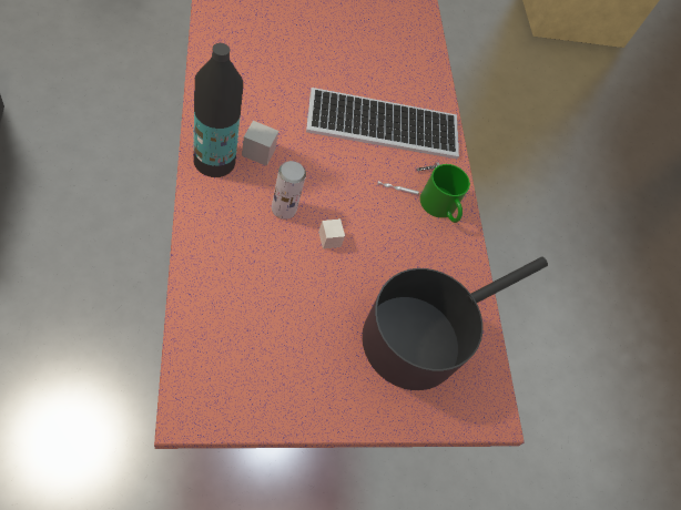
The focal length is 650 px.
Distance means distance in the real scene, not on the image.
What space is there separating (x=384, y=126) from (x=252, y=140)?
1.079ft

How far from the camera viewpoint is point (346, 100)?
4.984 feet

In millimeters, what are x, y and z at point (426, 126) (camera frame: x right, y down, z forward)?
(202, -301, 1524)

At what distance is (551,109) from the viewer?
274.9cm

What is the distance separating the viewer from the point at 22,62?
7.578 ft

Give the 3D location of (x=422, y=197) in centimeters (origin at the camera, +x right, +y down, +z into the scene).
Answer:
(17.8, -12.5, 141.9)

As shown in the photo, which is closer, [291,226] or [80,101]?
[291,226]

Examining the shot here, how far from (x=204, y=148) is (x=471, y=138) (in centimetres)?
153.6

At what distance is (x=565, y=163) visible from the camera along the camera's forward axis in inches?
102.50

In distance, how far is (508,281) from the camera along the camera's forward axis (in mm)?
1214

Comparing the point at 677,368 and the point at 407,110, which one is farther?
the point at 677,368

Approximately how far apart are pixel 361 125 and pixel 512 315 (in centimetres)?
101.8

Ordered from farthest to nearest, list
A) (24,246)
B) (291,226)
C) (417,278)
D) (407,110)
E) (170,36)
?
(170,36), (24,246), (407,110), (291,226), (417,278)

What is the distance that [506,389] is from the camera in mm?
1245

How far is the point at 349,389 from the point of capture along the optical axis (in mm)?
1181

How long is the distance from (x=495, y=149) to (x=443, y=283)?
4.843 ft

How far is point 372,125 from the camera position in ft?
4.892
